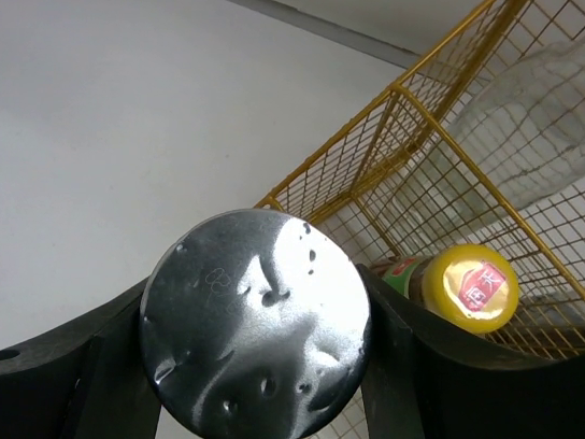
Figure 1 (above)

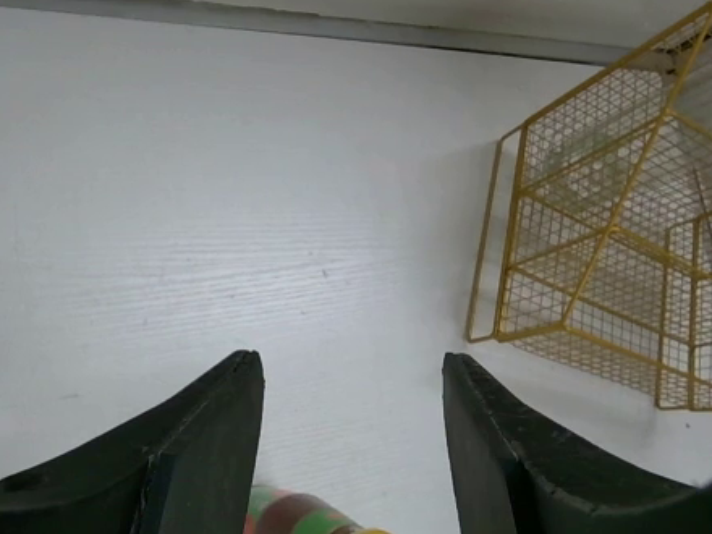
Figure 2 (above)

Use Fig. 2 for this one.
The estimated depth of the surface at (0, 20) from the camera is 0.44 meters.
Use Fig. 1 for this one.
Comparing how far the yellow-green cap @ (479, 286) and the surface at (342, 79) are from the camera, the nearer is the yellow-green cap @ (479, 286).
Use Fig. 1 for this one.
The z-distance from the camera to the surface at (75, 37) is 0.45 meters.
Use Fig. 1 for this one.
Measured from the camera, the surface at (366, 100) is 0.43 meters away.
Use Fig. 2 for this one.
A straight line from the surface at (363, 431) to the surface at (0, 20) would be 0.39 meters long.
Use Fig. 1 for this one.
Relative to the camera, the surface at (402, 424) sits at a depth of 0.09 meters.
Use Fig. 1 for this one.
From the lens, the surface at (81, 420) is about 0.07 meters away.
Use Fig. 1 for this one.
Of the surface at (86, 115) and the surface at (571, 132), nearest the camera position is the surface at (571, 132).
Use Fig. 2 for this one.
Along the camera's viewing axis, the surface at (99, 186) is 0.45 meters out.
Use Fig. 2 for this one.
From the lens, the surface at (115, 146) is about 0.46 meters away.
